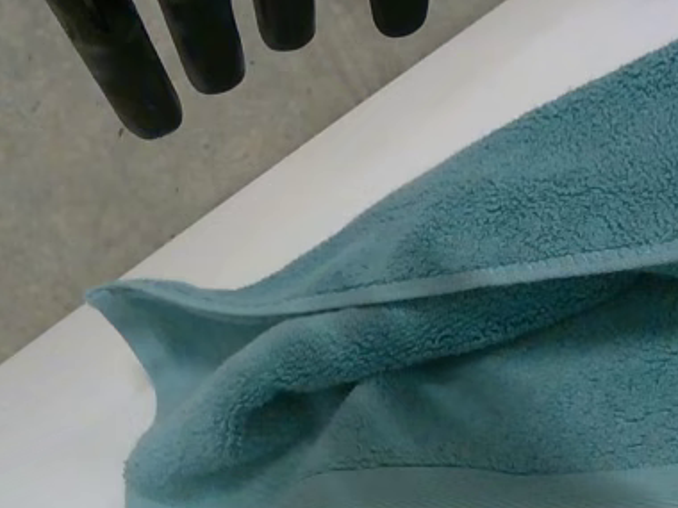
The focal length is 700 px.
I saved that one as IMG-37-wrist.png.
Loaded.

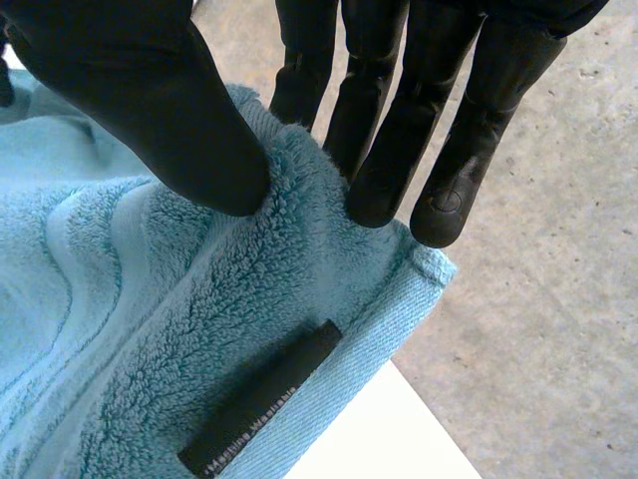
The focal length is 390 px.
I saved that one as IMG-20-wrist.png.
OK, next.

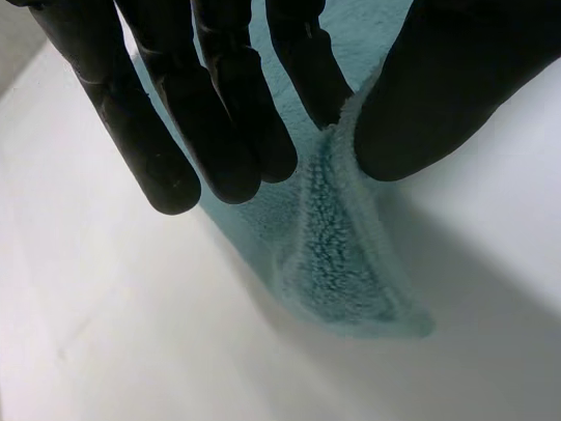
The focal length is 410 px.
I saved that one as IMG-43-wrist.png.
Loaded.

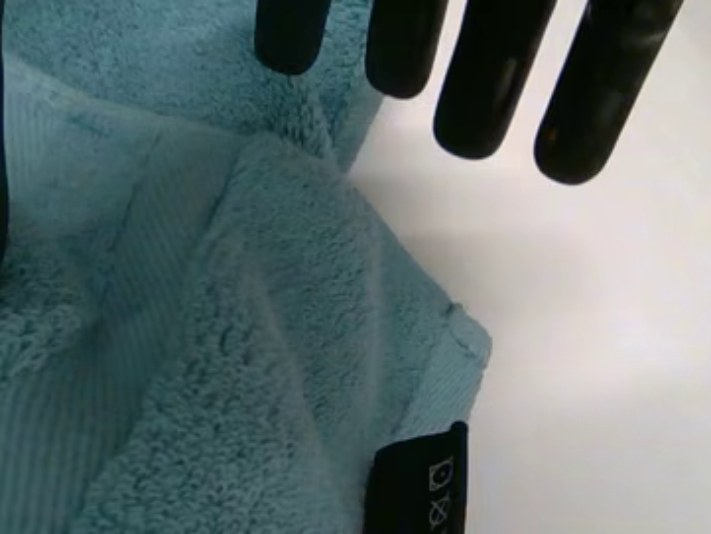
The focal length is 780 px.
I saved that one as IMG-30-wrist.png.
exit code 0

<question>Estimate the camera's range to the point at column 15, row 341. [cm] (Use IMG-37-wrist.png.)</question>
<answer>It's 62.4 cm away.</answer>
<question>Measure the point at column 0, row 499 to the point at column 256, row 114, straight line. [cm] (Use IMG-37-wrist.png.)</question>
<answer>Looks like 38.9 cm.</answer>
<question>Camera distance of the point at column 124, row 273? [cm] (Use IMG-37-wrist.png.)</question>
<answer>64.5 cm.</answer>
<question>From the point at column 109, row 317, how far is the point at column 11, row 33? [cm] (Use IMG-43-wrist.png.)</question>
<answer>~55.0 cm</answer>
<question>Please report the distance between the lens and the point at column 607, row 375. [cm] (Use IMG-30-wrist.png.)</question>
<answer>It's roughly 21.9 cm from the lens.</answer>
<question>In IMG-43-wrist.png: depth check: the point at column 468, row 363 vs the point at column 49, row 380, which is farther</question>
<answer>I think the point at column 49, row 380.</answer>
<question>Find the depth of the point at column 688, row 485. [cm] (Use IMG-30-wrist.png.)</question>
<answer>It's about 21.0 cm away.</answer>
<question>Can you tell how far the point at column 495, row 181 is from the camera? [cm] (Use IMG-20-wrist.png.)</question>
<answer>Depth: 67.2 cm.</answer>
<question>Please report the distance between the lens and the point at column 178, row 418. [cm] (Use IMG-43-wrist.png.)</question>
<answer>Depth: 23.1 cm.</answer>
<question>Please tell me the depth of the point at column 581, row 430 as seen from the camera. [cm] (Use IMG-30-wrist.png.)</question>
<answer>Close to 20.2 cm.</answer>
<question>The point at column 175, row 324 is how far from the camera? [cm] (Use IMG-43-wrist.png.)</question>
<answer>The point at column 175, row 324 sits about 25.4 cm away.</answer>
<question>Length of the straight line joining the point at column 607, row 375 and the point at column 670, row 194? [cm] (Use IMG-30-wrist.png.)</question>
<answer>About 11.4 cm.</answer>
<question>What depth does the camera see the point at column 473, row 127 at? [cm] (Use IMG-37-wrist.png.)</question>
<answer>Estimated at 46.7 cm.</answer>
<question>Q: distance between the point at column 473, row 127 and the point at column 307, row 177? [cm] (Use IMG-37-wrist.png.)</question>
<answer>About 16.8 cm.</answer>
